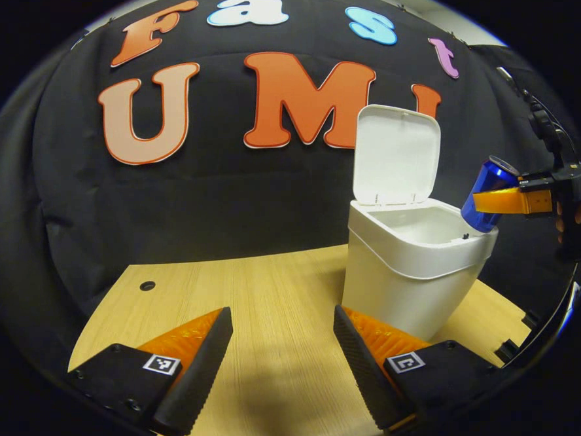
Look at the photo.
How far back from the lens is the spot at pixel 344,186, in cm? 62.2 cm
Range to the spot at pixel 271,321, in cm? 43.3 cm
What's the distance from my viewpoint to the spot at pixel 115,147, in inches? 15.4 in
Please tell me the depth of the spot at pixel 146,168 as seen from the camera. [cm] 45.5 cm
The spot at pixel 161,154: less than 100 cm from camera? Yes
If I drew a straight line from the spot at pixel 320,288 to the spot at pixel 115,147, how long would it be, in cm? 74.8 cm
